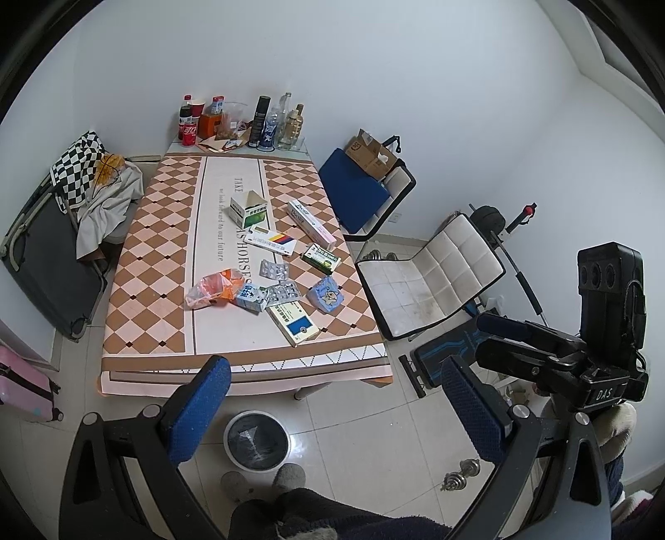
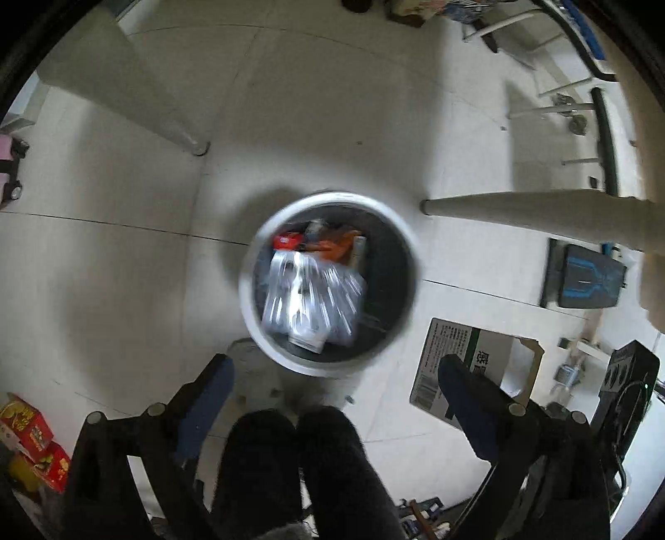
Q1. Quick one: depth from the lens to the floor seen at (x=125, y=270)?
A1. Approximately 0.455 metres.

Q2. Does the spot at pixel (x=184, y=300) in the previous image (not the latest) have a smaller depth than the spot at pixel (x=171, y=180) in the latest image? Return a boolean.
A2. False

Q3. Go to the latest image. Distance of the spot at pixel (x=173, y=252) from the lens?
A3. Approximately 0.482 metres.

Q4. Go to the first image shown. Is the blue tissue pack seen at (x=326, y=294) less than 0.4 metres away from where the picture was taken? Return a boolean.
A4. False

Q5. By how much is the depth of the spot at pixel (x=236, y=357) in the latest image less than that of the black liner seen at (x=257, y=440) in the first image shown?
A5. 0.354 metres.

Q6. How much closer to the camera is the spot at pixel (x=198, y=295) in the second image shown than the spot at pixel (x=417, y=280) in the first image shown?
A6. 0.830 metres.

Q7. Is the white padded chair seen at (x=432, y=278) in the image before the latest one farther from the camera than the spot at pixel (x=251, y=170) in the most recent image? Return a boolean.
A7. True

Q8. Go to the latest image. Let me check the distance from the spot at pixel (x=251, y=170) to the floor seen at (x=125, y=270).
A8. Approximately 0.386 metres.

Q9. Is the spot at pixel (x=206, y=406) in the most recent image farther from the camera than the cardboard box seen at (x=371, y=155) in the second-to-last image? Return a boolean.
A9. False

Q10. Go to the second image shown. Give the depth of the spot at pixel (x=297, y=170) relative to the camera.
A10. Approximately 0.511 metres.

